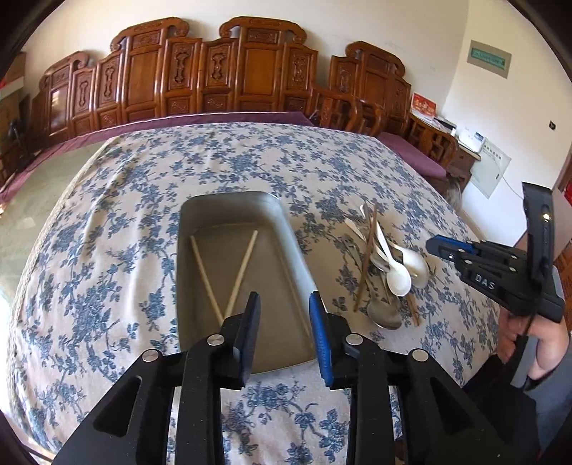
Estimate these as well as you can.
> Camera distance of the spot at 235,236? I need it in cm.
Roughly 28.8cm.
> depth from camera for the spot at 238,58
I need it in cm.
Roughly 91.3cm.
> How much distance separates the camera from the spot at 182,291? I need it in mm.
Roughly 183mm.
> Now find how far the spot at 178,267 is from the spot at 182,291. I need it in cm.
Roughly 2.4cm.
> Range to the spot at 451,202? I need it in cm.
Roughly 144.9cm.
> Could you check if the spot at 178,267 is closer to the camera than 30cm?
Yes.
